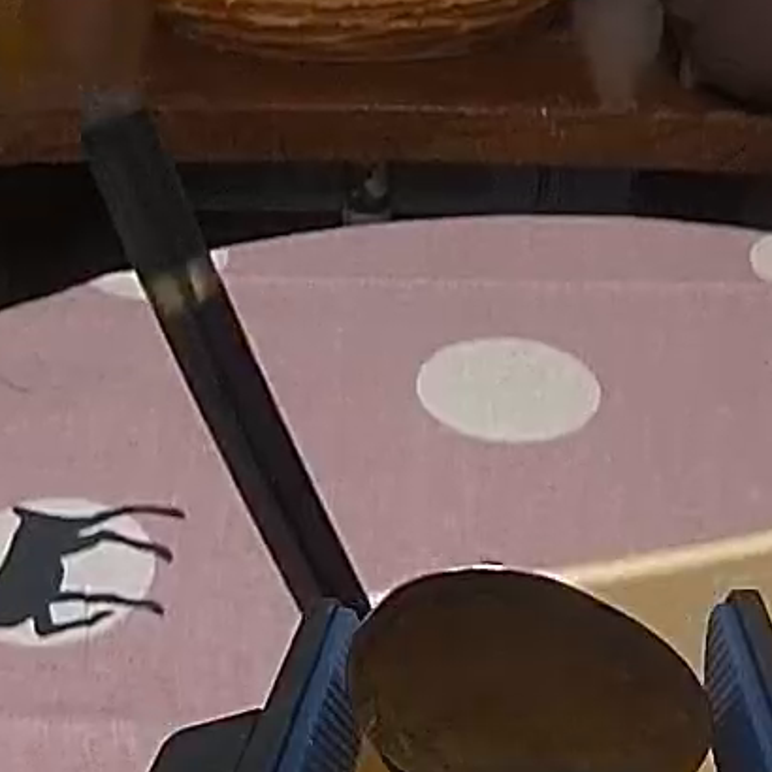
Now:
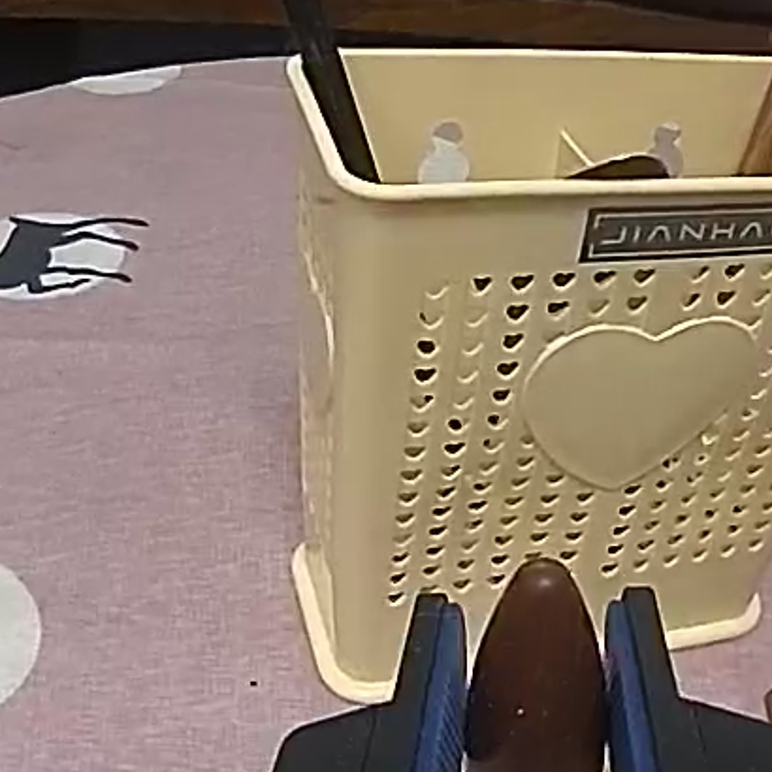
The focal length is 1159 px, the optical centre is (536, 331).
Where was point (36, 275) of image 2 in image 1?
[45, 605]
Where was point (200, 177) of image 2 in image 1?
hidden
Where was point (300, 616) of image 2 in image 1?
out of view
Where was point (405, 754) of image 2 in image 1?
on the gripper
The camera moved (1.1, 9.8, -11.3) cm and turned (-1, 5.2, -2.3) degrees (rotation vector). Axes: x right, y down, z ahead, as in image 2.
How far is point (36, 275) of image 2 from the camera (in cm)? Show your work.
In image 1: (45, 605)
Lens distortion: too large to triangulate
Depth by eye ~ 44.1 cm
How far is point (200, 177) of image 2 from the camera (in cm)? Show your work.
In image 1: hidden, so can't triangulate
Depth by eye ~ 52.6 cm
